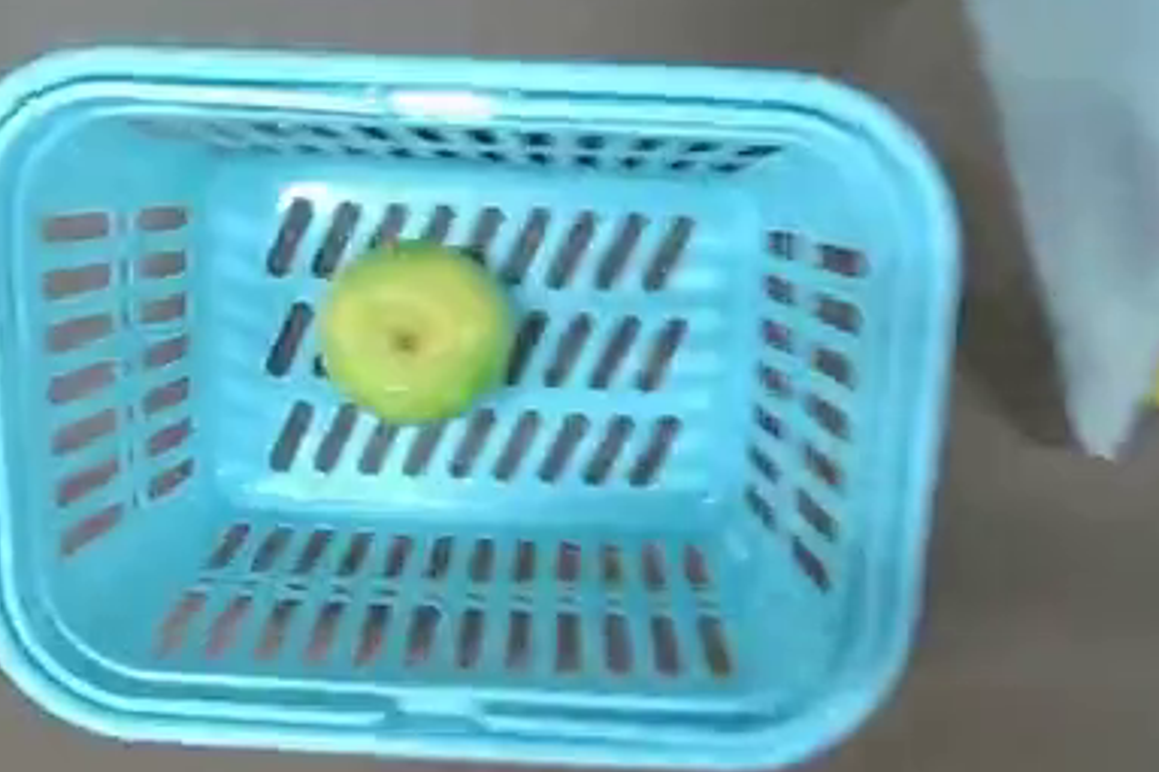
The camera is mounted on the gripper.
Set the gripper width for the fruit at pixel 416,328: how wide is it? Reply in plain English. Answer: I'd put it at 7.9 centimeters.
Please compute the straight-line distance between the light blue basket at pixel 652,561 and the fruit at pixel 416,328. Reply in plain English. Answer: I get 15.4 centimeters.
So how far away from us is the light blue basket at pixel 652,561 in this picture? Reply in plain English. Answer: Close to 54.0 centimeters.
